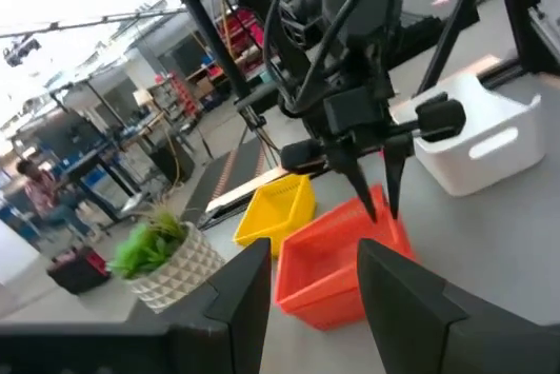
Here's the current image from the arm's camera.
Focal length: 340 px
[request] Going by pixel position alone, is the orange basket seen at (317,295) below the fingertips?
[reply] Yes.
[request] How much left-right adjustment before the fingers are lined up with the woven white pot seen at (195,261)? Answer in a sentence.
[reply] The horizontal offset in the image from the tool tip to the woven white pot is 14.1 centimetres to the left.
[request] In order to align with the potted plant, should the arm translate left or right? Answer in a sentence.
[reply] To grasp the potted plant, the jaws have to slide left.
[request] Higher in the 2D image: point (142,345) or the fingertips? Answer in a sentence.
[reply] In the 2D image, the fingertips appear higher than point (142,345).
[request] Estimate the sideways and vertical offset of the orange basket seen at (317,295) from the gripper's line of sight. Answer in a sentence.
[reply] Centering the claw on the orange basket seen at (317,295) means moving it 2.4 centimetres to the right and 16.4 centimetres down.
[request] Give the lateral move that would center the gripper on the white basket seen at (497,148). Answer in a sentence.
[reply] The left/right gap between the gripper fingers and the white basket seen at (497,148) measures 24.2 centimetres to the right.
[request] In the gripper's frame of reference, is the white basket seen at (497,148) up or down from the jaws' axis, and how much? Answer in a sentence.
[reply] The gripper's vertical error to the white basket seen at (497,148), expressed in its own frame, is 3.2 centimetres down.
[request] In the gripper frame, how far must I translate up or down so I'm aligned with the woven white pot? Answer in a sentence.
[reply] The gripper's vertical error to the woven white pot, expressed in its own frame, is 20.9 centimetres down.
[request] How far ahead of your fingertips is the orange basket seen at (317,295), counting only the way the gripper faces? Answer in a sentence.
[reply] Along the gripper's pointing direction, the orange basket seen at (317,295) lies ahead of the fingertips by 19.8 centimetres.
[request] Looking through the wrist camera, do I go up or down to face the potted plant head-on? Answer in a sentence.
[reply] Aiming the end effector at the potted plant requires, in the camera image, a move down.
